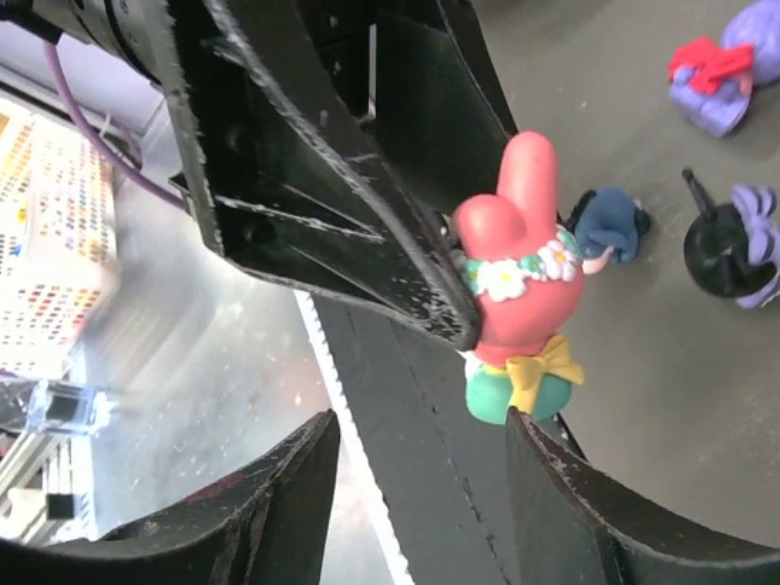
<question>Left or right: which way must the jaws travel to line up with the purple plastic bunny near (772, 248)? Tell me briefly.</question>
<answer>Hmm, right.</answer>
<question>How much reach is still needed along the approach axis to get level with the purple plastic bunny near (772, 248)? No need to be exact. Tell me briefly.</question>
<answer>Approximately 62 millimetres.</answer>
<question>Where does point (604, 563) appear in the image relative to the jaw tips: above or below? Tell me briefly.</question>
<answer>Point (604, 563) appears below the jaw tips in the image.</answer>
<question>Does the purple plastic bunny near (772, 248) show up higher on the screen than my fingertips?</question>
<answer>Yes.</answer>
